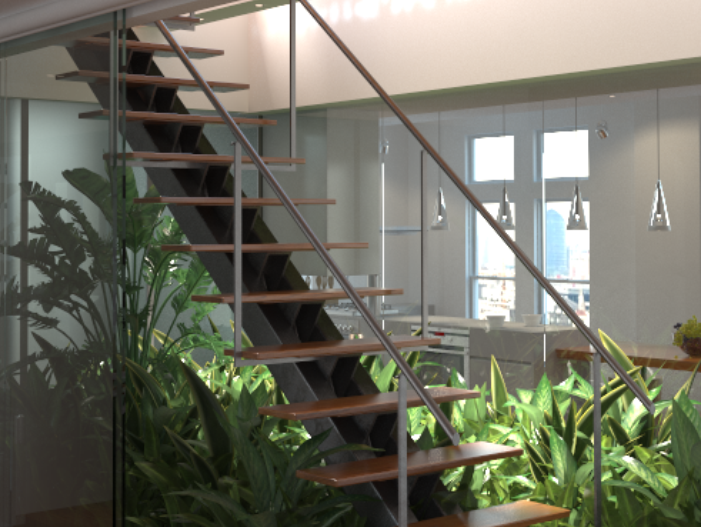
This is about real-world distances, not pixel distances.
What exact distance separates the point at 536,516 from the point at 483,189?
8.78 feet

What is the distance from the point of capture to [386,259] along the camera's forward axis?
6.93 meters

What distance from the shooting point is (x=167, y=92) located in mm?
5208

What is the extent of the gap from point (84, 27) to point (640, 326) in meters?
2.75

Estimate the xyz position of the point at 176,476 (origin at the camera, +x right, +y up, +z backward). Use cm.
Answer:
(-64, -78, -473)

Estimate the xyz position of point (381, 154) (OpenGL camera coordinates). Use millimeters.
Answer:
(174, 598, -6941)

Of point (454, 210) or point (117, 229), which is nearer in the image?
point (117, 229)

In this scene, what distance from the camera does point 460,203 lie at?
6456 millimetres

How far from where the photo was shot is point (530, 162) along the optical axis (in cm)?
606

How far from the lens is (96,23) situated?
13.9ft

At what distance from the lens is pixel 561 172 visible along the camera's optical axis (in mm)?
5906

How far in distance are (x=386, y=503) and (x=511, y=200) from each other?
2595mm

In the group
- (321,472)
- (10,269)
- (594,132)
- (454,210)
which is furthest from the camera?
(454,210)

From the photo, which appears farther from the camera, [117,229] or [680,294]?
[680,294]

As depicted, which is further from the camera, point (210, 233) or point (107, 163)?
point (210, 233)

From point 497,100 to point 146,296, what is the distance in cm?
245

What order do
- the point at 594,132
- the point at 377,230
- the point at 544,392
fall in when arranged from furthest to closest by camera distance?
1. the point at 377,230
2. the point at 594,132
3. the point at 544,392

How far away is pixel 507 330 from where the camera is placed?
6.21m

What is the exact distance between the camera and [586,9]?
219 inches

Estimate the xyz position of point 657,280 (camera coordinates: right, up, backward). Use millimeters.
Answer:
(1338, -74, -5487)

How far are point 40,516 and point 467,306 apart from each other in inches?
102

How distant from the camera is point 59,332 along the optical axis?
448 centimetres

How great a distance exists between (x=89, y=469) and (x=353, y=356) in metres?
0.96
